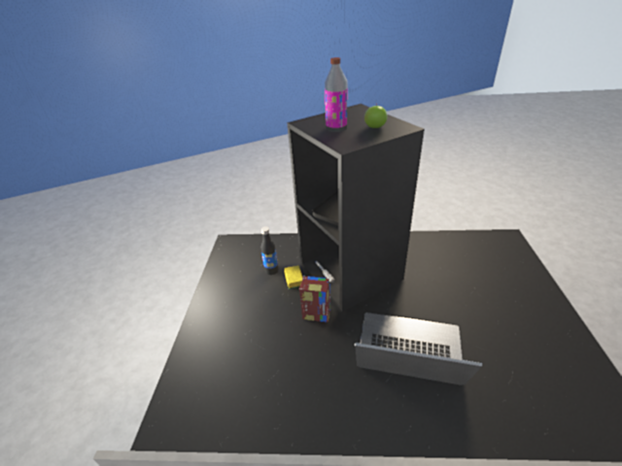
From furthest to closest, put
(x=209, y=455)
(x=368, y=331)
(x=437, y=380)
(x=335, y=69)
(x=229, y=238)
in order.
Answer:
(x=229, y=238), (x=368, y=331), (x=437, y=380), (x=335, y=69), (x=209, y=455)

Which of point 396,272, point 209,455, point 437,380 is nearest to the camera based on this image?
point 209,455

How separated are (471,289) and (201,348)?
106.9cm

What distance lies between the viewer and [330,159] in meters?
1.403

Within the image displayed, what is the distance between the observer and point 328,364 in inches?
48.20

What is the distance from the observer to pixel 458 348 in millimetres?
1234

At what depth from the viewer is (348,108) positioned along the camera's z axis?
1.324 m

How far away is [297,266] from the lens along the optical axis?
1.577 m

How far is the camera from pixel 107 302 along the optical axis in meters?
2.397

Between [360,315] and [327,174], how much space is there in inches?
22.13

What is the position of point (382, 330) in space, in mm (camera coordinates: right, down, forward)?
(258, 353, 1309)

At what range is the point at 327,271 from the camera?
5.052 feet

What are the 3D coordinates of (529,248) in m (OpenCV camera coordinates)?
(0.988, 0.068, 1.640)

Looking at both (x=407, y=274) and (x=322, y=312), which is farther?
(x=407, y=274)

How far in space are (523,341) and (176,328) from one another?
1821 millimetres

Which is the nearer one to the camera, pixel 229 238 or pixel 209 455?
pixel 209 455

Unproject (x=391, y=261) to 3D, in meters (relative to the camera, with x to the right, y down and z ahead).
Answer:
(0.311, 0.111, 1.405)

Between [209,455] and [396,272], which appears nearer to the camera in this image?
[209,455]

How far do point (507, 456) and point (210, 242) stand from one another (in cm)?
236.5

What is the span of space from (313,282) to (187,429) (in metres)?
0.600

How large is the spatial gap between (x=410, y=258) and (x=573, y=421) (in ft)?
2.588

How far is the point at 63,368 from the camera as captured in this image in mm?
2011

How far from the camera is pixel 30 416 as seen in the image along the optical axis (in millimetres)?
1802
